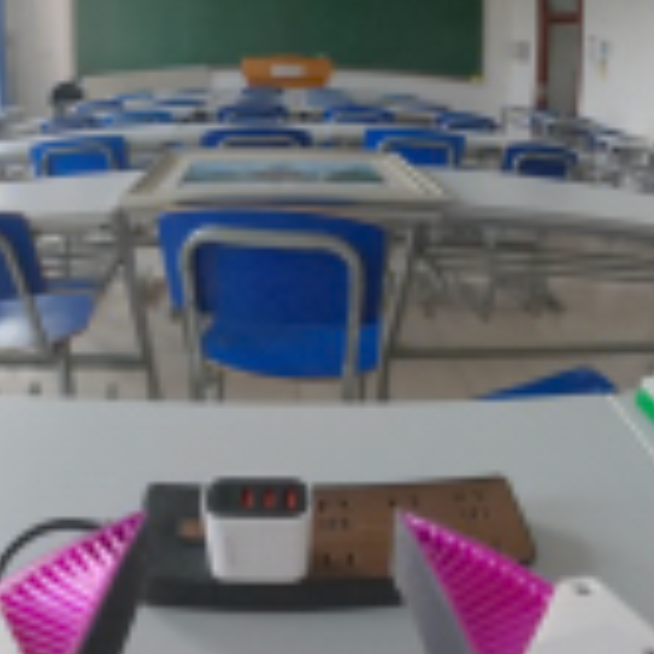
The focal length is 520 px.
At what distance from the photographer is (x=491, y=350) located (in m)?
1.670

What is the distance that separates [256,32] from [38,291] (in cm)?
625.4

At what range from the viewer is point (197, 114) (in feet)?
8.379

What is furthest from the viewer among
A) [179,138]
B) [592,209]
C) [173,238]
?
[179,138]

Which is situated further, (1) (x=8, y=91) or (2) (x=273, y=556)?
(1) (x=8, y=91)

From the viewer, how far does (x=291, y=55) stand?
6.133 metres

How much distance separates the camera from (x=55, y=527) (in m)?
0.243

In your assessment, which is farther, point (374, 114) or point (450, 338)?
point (374, 114)

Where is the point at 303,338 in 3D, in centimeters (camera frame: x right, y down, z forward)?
(-5.2, 2.6, 114.9)

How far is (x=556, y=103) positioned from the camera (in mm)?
5766

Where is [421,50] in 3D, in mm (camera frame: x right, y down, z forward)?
(1377, -3798, 6313)

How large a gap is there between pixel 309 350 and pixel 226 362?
17.7cm

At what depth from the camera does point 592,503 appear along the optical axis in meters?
0.327

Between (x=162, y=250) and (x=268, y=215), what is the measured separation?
0.676 feet

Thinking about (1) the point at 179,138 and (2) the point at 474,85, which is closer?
(1) the point at 179,138

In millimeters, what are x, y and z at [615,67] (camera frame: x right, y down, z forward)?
(3201, -2765, 4383)

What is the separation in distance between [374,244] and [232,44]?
6403 mm

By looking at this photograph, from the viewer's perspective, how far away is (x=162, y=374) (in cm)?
172.7

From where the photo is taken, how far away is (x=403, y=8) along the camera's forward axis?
5.993 meters

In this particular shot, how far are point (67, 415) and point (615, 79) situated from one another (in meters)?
5.960

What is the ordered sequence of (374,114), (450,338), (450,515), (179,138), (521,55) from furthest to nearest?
(521,55) → (374,114) → (450,338) → (179,138) → (450,515)

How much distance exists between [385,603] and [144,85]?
7.134m

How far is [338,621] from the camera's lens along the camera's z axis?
0.811 ft
